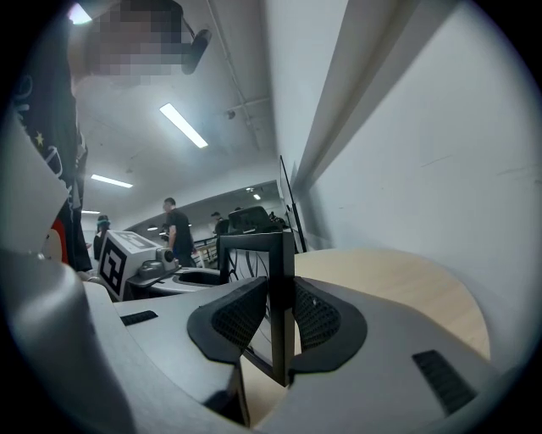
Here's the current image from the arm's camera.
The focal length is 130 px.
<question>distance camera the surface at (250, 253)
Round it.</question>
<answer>Roughly 5 in</answer>
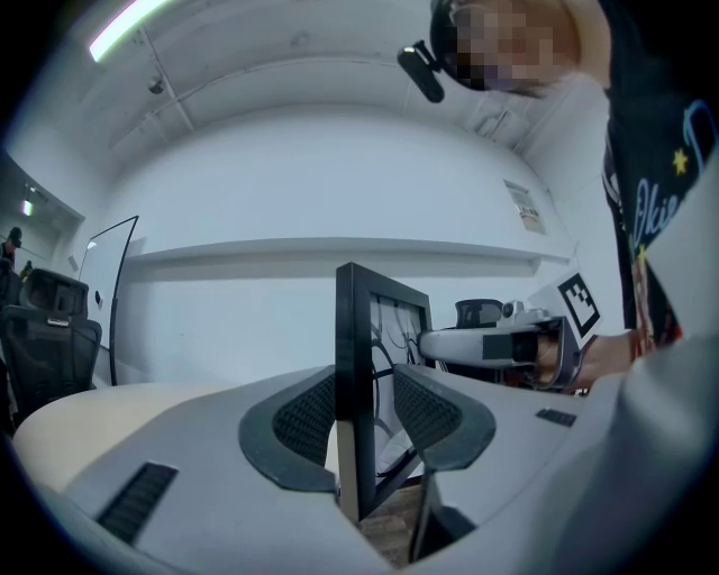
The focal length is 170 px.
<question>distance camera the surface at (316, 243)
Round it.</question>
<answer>Roughly 33 in</answer>
